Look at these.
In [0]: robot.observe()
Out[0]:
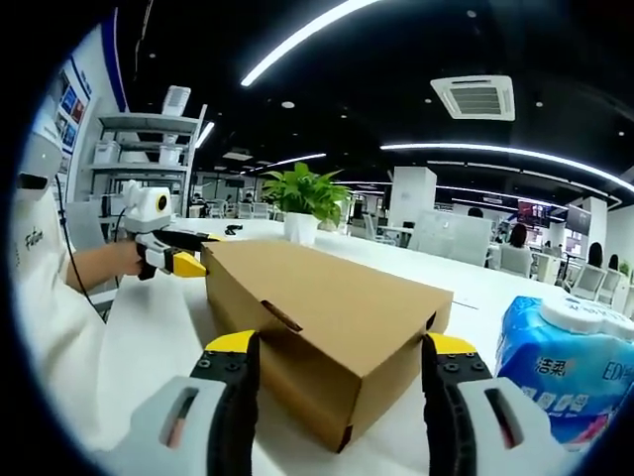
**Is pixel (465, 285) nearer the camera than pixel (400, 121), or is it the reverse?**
Pixel (465, 285).

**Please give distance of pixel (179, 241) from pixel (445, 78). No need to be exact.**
About 250 centimetres.

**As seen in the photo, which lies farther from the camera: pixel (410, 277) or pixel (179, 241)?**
Pixel (410, 277).

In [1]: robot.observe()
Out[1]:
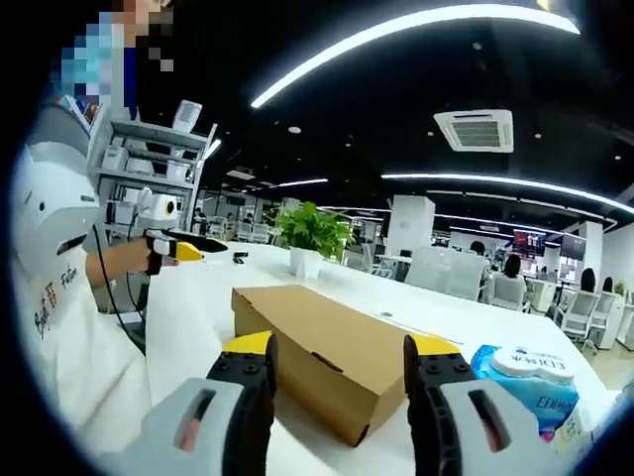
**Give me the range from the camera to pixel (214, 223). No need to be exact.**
About 540 centimetres.

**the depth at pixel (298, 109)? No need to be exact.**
About 259 centimetres.

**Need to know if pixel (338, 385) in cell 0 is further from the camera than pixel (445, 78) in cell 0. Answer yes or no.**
No.

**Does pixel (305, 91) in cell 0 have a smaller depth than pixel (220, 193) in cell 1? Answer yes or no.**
Yes.

